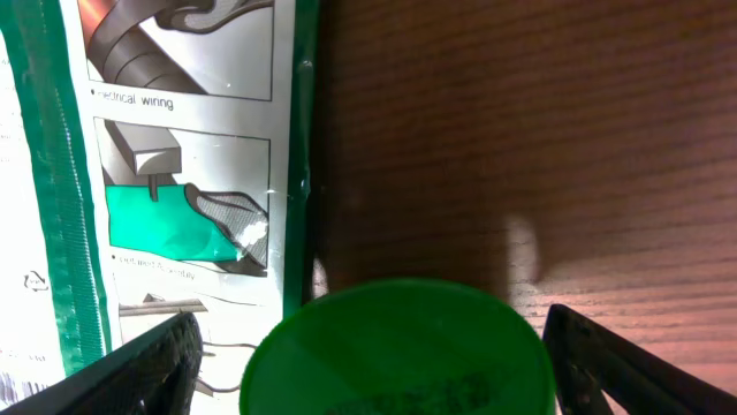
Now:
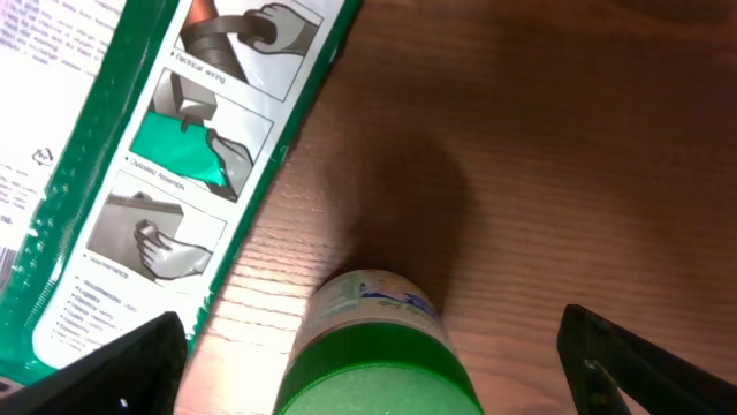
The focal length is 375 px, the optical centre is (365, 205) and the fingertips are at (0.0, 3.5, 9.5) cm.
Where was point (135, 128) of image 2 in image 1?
[104, 214]
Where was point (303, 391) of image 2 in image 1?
out of view
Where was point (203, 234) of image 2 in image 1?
[239, 328]
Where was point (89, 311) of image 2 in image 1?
out of view
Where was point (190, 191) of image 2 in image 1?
[202, 278]
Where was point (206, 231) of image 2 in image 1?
[241, 323]
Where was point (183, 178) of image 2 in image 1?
[186, 263]
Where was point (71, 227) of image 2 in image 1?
[102, 352]
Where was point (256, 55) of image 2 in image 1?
[197, 41]
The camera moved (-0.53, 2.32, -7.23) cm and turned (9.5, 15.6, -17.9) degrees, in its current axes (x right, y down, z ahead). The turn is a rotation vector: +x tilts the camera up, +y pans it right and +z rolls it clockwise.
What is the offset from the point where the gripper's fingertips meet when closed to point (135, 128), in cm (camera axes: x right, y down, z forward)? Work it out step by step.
Match in image 1: (104, 214)
Lens distortion: small
With the camera's turn undone = (104, 214) rotated by (-9.5, -15.6, 17.9) degrees = (-84, 164)
Parallax in x = -84 − 135 = -219 px
Pixels from centre = -84 − 365 = -449 px
Depth = (focal length × move right − pixels from centre × move ahead) / parallax = (375 × (-0.53) − (-449) × (-7.23)) / (-219) = (-198.75 − 3246.27) / (-219) = -3445.02 / (-219) = 15.7 cm
Right of the camera = (x − centre x) × depth / focal length = (135 − 365) × 15.7 / 375 = -9.6 cm
Down from the camera = (y − centre y) × depth / focal length = (128 − 205) × 15.7 / 375 = -3.2 cm
Offset = (right, down, depth) − fingertips = (-9.6, -3.2, 15.7) − (0.0, 3.5, 9.5) = (-9.6, -6.7, 6.2) cm
Between the fingers? no
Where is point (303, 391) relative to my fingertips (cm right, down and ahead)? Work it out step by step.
Match in image 1: out of view, so can't triangulate
Depth by eye ≈ 10.0 cm
Right of the camera = (x − centre x) × depth / focal length = (303 − 365) × 10.0 / 375 = -1.7 cm
Down from the camera = (y − centre y) × depth / focal length = (391 − 205) × 10.0 / 375 = 5.0 cm
Offset = (right, down, depth) − fingertips = (-1.7, 5.0, 10.0) − (0.0, 3.5, 9.5) = (-1.7, 1.5, 0.5) cm
Between the fingers? maybe
